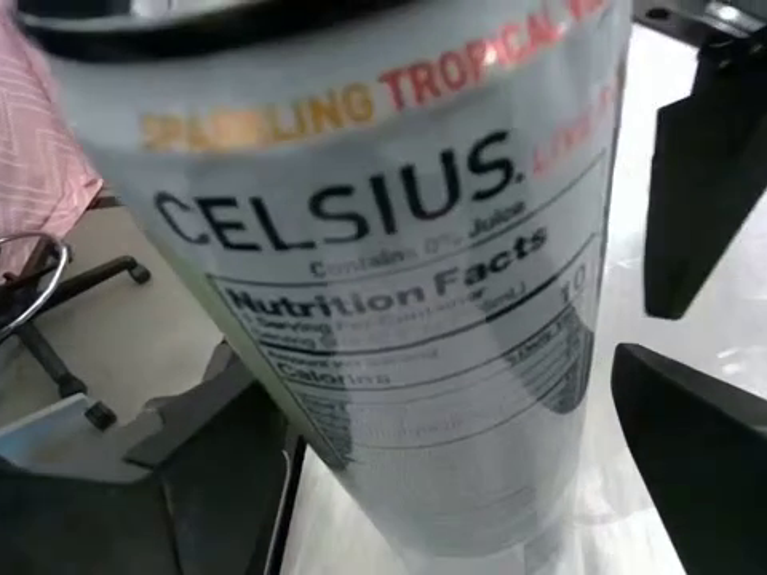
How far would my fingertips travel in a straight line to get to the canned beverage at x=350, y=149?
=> It's 0.073 meters.
